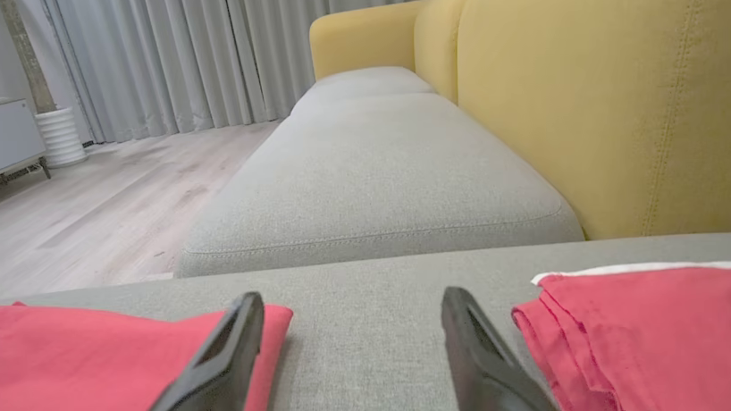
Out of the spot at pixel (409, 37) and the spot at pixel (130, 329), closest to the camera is the spot at pixel (130, 329).
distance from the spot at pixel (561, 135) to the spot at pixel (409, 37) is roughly 211.2 centimetres
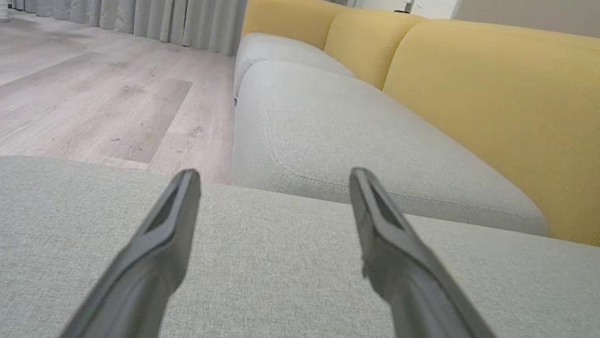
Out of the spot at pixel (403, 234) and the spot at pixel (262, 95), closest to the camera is the spot at pixel (403, 234).
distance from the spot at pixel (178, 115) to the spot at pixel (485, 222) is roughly 135.3 centimetres
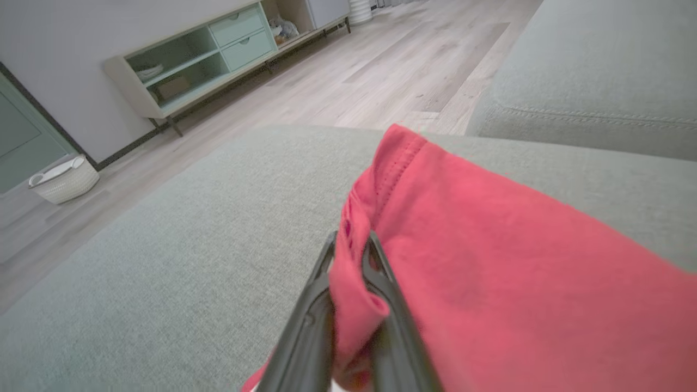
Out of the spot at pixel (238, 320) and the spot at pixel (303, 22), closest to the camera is the spot at pixel (238, 320).
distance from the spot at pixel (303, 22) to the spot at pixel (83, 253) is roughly 253.0 centimetres
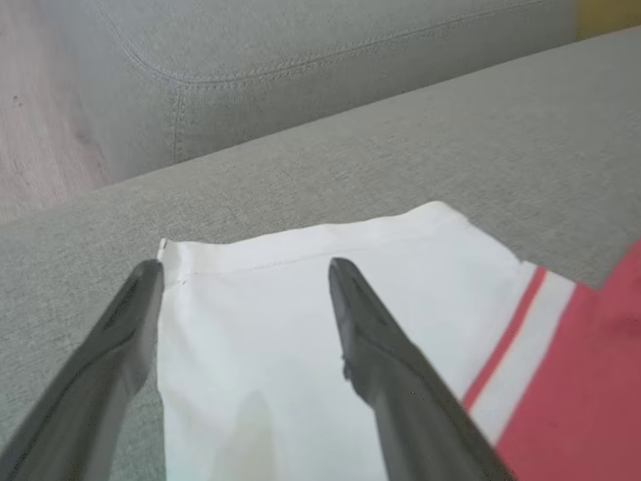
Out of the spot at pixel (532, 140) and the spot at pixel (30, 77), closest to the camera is the spot at pixel (532, 140).
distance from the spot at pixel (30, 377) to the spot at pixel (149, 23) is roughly 32.8 centimetres
